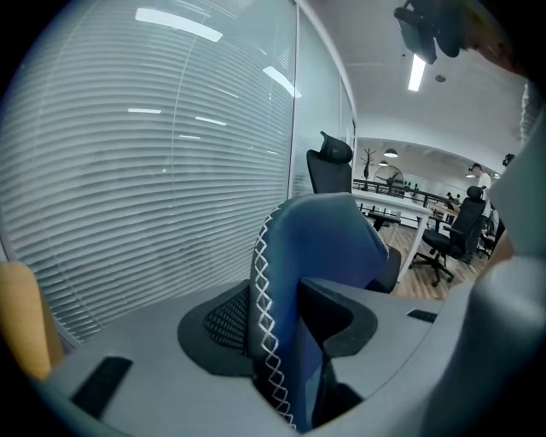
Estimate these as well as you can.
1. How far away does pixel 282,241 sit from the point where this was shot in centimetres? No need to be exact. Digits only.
10
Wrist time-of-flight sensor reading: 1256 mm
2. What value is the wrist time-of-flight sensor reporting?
The wrist time-of-flight sensor is reporting 1256 mm.
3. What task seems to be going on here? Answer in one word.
Unclear
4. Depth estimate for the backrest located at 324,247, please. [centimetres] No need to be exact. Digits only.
12
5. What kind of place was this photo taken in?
It was taken in an office with desks and swivel chairs.
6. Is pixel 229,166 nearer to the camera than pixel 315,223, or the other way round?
pixel 315,223
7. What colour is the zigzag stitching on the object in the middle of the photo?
The zigzag stitching is white.
